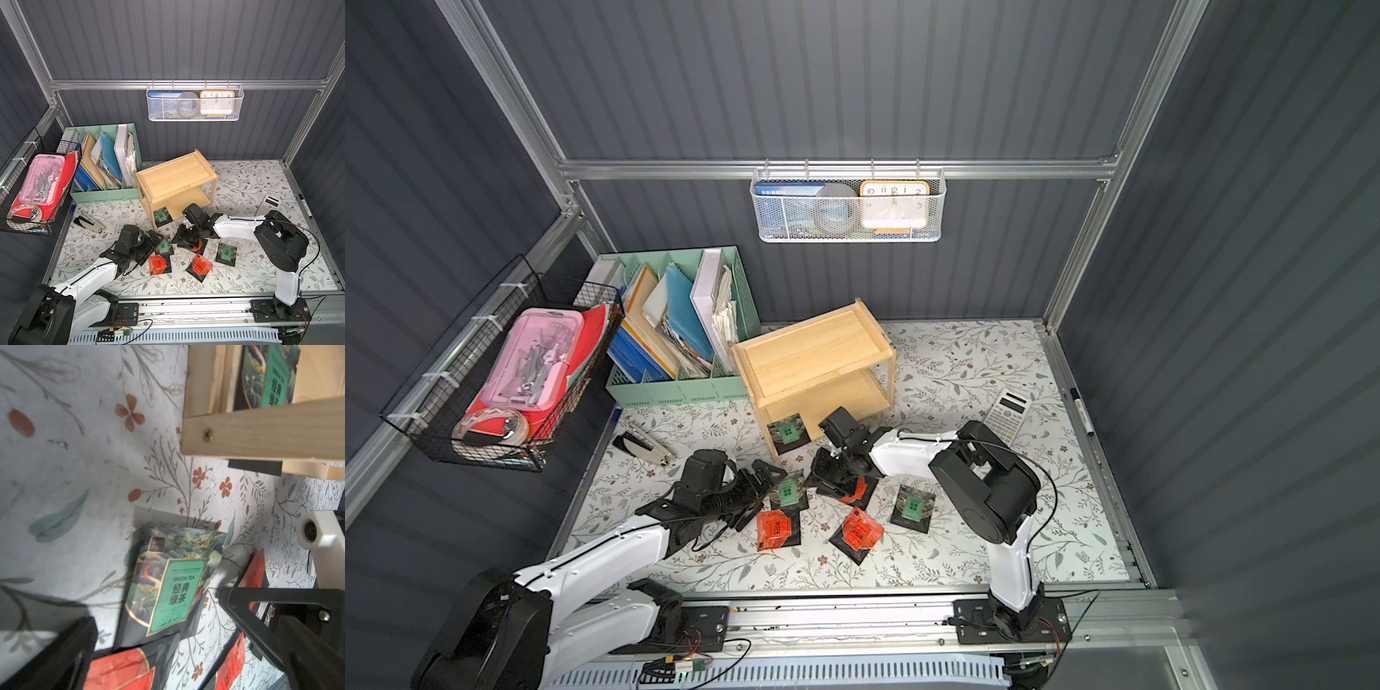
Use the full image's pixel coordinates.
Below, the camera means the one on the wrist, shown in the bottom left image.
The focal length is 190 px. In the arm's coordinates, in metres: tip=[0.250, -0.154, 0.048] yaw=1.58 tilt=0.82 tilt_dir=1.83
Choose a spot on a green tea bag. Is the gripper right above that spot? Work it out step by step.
Green tea bag: at (171, 583)
Where the gripper would land: (150, 598)
Gap right in the image ≈ 0.015 m
Gap up in the image ≈ 0.003 m
Image right, in the arm's axes = (cos(yaw), sin(yaw)) = (cos(1.58), sin(1.58)) = (-0.009, 1.000)
Image up, in the arm's axes = (-sin(yaw), cos(yaw)) = (-1.000, -0.009)
Move = gap right × image right + gap up × image up = 0.015 × (-0.009, 1.000) + 0.003 × (-1.000, -0.009) = (-0.003, 0.015) m
Target = tip + move = (0.250, -0.154) + (-0.003, 0.015) = (0.247, -0.139) m
Distance to move = √((-0.003)² + 0.015²) = 0.015 m
Lined up (within 0.02 m)? 0.015 < 0.02, so yes
